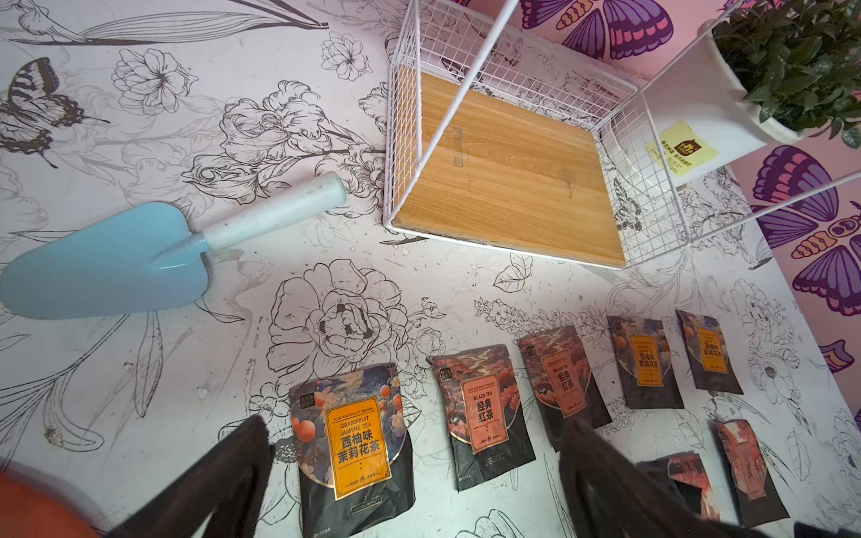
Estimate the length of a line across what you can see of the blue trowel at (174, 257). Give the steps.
Real size ≈ 7.0 cm
Opposite edges: (165, 203), (183, 306)
Size in the image = √((183 − 165)² + (306 − 203)²) = 105 px
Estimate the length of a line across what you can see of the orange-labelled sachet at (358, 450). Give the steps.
Real size ≈ 7.8 cm
Opposite edges: (294, 455), (411, 447)
Size in the image = √((411 − 294)² + (455 − 447)²) = 117 px
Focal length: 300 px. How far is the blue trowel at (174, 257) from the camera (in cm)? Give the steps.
Depth = focal length × real size / size in the image = 300 × 7.0 / 105 = 20.0 cm
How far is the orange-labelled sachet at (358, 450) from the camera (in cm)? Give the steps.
Depth = focal length × real size / size in the image = 300 × 7.8 / 117 = 20.0 cm
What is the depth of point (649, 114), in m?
0.356
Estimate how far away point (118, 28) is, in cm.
24.8
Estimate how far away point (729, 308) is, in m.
0.421
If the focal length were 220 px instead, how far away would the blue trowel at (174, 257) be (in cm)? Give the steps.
Depth = focal length × real size / size in the image = 220 × 7.0 / 105 = 14.7 cm
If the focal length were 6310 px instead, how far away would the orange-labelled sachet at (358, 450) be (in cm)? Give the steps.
Depth = focal length × real size / size in the image = 6310 × 7.8 / 117 = 420.7 cm
